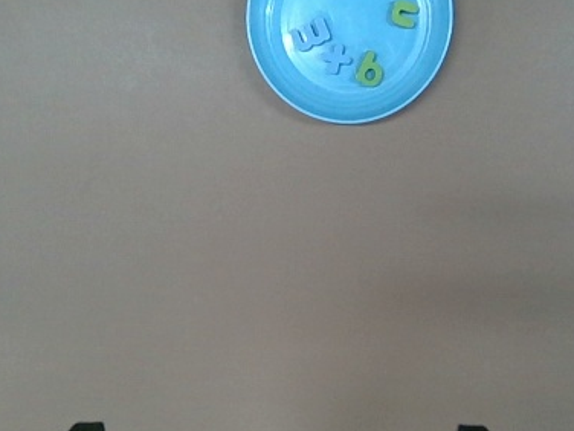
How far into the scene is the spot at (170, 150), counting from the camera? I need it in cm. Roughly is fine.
63
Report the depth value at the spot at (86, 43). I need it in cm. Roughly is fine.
62
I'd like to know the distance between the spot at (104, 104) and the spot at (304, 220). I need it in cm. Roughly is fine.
24
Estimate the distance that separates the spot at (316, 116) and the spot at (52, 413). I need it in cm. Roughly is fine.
46
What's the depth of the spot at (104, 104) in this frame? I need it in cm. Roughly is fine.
63
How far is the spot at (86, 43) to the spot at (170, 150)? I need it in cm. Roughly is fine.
14
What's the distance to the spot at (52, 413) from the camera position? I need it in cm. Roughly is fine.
70
